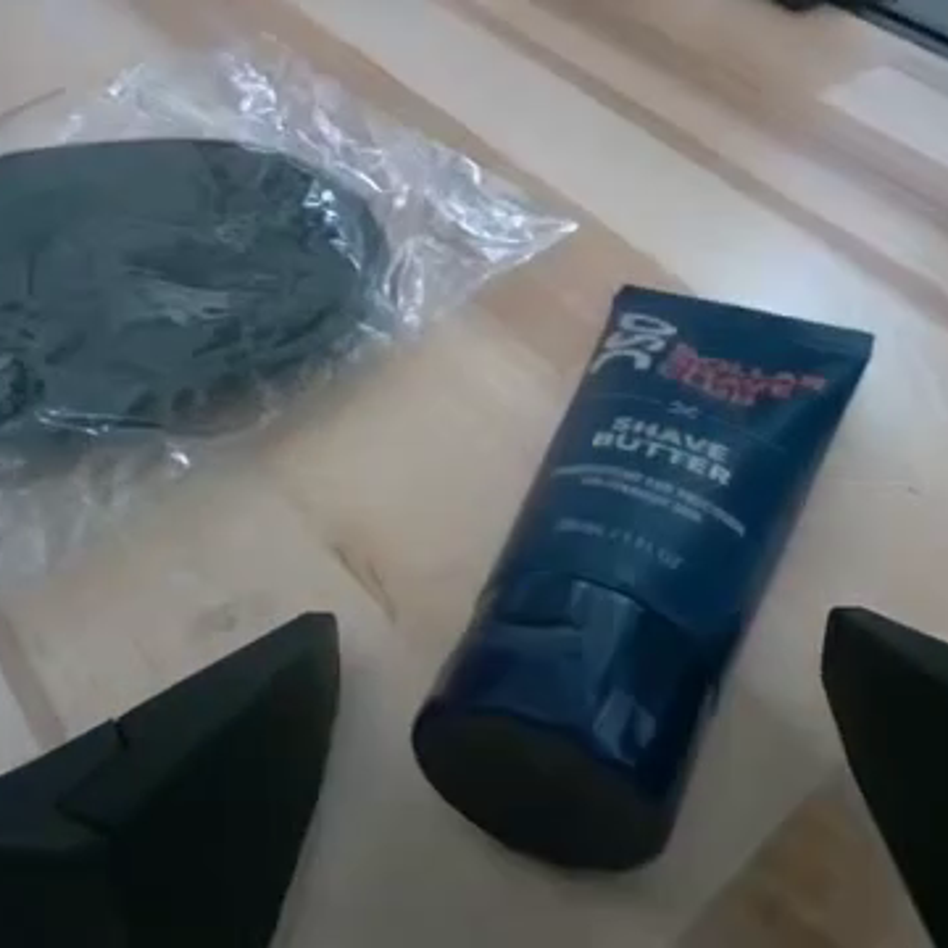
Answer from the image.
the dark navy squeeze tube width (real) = 32 mm
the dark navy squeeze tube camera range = 96 mm
